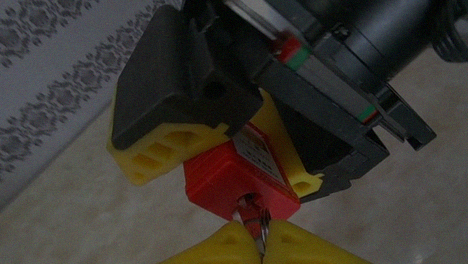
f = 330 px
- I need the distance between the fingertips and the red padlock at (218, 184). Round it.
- ~2 centimetres
